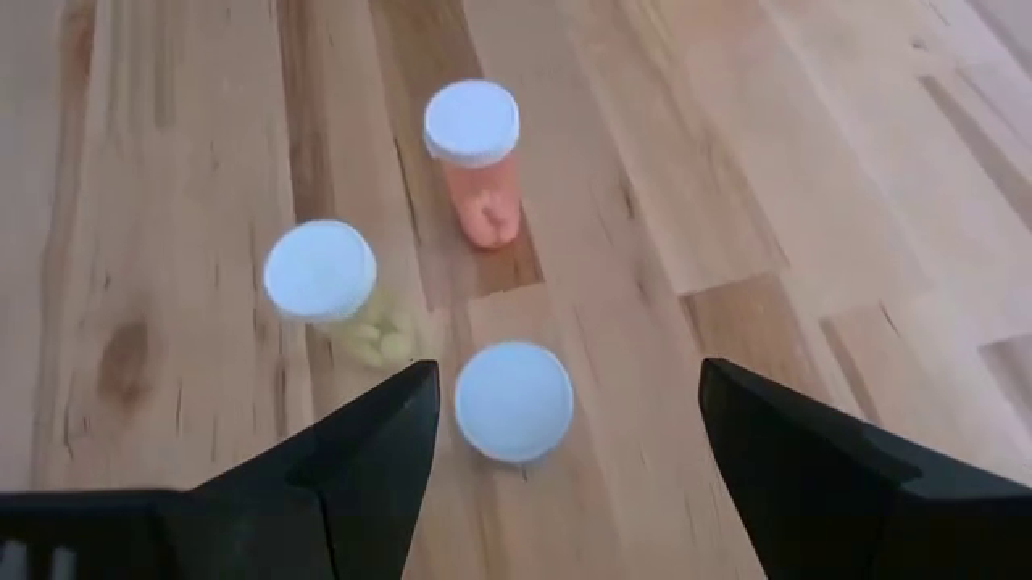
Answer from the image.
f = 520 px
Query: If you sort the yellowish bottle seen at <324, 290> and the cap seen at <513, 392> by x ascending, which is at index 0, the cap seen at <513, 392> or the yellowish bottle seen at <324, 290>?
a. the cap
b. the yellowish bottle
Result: b.
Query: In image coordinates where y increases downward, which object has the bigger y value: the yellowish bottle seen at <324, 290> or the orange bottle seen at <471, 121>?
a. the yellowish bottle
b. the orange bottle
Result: a.
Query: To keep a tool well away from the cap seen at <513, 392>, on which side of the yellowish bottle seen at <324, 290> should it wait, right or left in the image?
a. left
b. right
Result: a.
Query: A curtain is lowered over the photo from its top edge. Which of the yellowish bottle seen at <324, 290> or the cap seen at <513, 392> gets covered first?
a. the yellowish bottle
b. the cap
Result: a.
